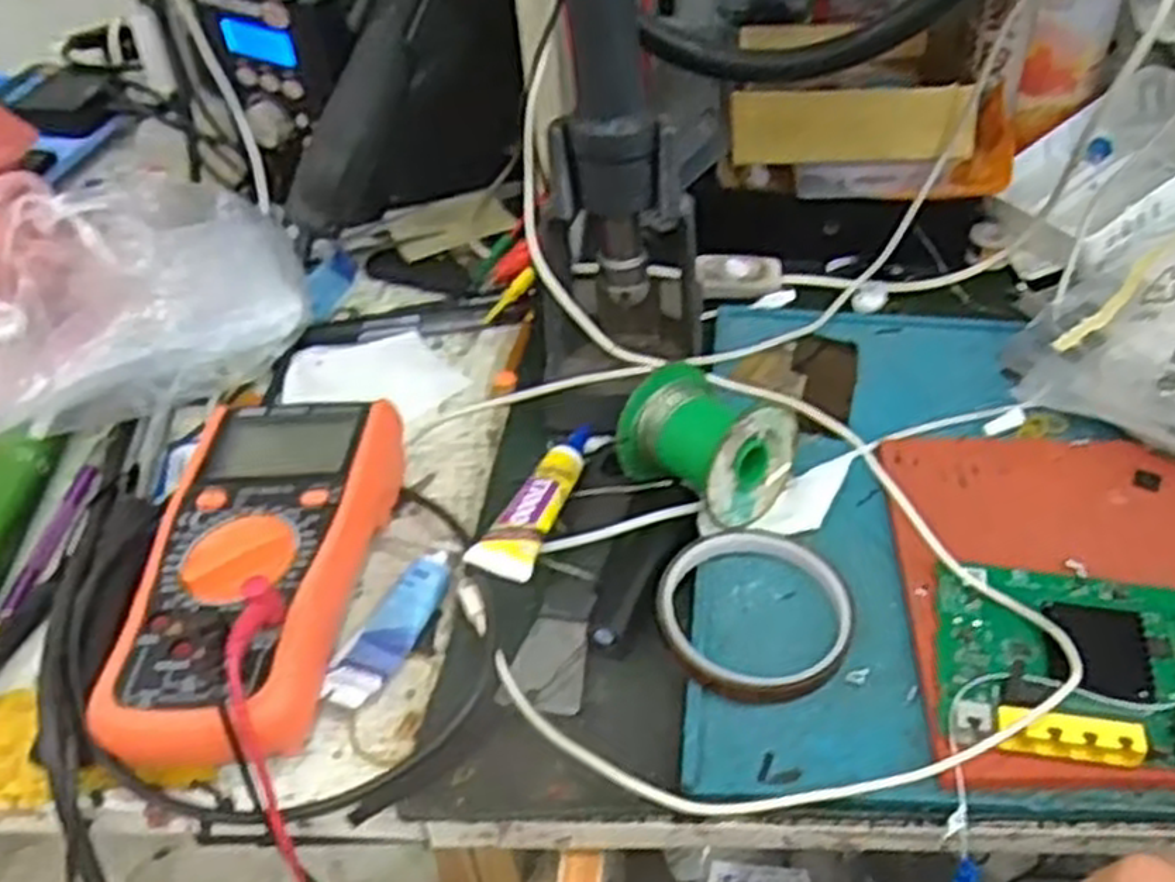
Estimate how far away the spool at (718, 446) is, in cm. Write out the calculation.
Edges: (624, 405), (784, 486)
Physical span ≈ 8.8 cm
Span in pixels = sqrt((784 - 624)^2 + (486 - 405)^2) = 179 px
Focal length ≈ 1050 px
Distance from the camera = focal length * physical span / span in pixels = 1050 * 8.8 / 179 = 51.6 cm
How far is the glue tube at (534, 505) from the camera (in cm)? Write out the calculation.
Edges: (589, 432), (478, 569)
Physical span ≈ 8.5 cm
Span in pixels = sqrt((589 - 478)^2 + (569 - 432)^2) = 176 px
Distance from the camera = focal length * physical span / span in pixels = 1050 * 8.5 / 176 = 50.7 cm
